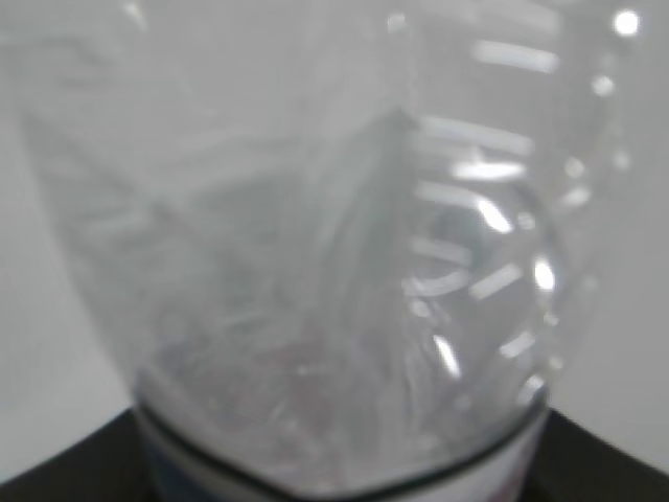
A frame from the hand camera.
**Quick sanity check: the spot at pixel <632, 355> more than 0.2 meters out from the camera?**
yes

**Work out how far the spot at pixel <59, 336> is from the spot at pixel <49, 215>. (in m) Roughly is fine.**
0.07

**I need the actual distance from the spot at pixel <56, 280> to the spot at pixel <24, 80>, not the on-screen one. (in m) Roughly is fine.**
0.11

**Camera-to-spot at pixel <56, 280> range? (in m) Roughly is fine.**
0.29

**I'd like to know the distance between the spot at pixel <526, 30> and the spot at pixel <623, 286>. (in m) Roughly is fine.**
0.19

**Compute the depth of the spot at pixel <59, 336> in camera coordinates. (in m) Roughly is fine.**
0.29

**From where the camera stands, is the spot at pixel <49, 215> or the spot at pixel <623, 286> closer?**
spot at pixel <49, 215>

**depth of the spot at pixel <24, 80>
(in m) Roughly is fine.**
0.26

